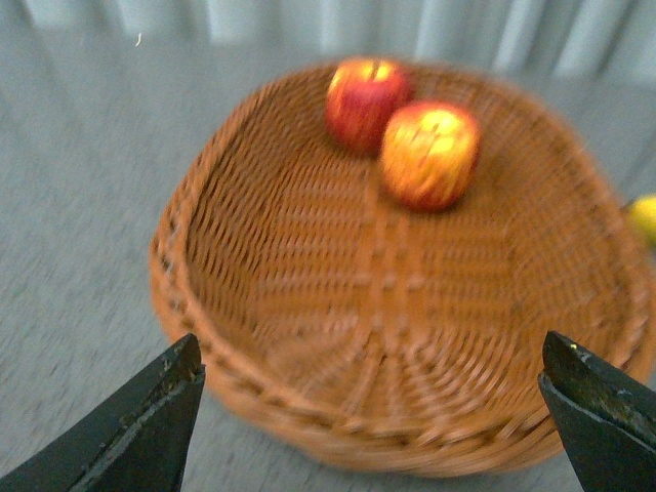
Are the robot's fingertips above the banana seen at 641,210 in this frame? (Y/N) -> N
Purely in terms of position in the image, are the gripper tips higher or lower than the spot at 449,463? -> higher
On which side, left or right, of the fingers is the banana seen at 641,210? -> right
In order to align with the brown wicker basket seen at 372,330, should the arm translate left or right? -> right
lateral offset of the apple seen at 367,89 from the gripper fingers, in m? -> right by 0.022 metres
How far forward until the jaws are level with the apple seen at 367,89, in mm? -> approximately 250 millimetres
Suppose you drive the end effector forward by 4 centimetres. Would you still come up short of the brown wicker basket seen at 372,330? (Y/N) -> Y
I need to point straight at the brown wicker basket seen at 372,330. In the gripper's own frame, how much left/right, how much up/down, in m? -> right by 0.017 metres, down by 0.088 metres
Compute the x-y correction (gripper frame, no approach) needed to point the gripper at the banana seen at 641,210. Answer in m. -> right by 0.219 metres, down by 0.051 metres
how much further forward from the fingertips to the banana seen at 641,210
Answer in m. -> approximately 0.192 metres
